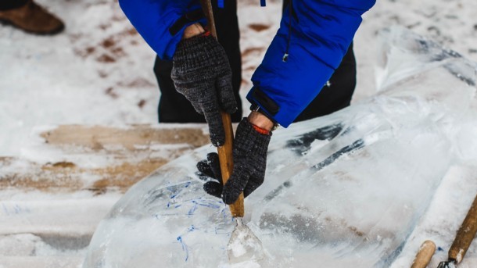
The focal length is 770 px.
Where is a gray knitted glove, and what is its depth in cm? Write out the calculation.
Location: (205, 80)
Opposite edges: (191, 37), (223, 144)
Apparent span = √((223 - 191)² + (144 - 37)²) = 112 px
Actual span ≈ 17.9 cm
Distance from the camera = focal length × actual span / apparent span = 770 × 17.9 / 112 = 123.1 cm
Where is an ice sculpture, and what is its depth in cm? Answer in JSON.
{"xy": [305, 212], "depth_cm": 142.1}
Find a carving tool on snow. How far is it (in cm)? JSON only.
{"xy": [468, 230], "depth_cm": 144.5}
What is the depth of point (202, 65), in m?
1.23
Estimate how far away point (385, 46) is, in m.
1.86
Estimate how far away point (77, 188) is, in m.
1.61
